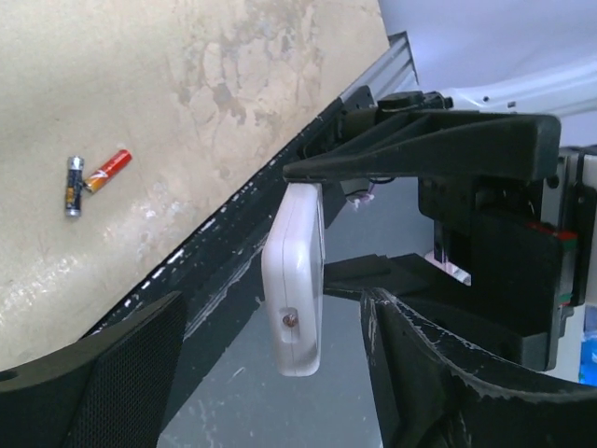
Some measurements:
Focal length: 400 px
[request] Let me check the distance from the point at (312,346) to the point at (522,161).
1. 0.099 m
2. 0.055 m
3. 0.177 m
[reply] 1
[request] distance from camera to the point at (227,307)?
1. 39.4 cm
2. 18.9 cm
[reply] 1
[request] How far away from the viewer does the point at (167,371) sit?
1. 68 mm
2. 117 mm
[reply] 2
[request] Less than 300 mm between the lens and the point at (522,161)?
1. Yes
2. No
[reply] 1
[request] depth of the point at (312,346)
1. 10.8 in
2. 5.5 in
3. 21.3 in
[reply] 2
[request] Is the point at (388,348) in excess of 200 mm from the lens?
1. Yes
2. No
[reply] 2
